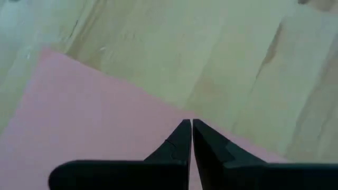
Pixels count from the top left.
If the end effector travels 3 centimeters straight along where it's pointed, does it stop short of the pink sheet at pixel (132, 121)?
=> yes
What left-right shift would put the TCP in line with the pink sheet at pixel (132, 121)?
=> Taken left-right from the claw, the pink sheet at pixel (132, 121) is located 0.046 meters left.
